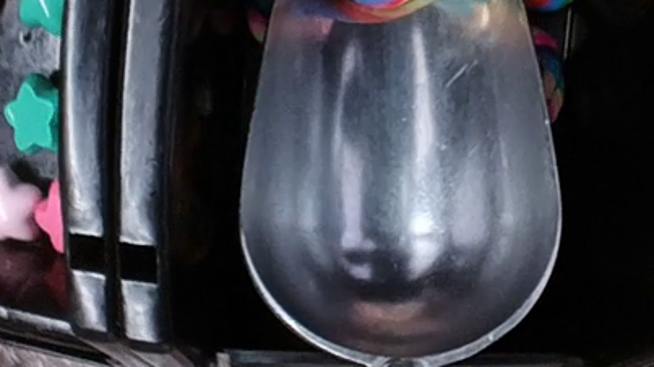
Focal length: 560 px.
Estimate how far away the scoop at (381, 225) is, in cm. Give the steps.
True size ~ 5.6 cm
Endpoints: (242, 238), (559, 210)
Size in the image = sqrt((559 - 242)**2 + (238 - 210)**2) = 318 px
Depth = focal length * true size / size in the image = 560 * 5.6 / 318 = 9.9 cm
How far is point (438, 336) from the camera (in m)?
0.085
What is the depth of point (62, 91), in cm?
8.1
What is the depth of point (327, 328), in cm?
8.4
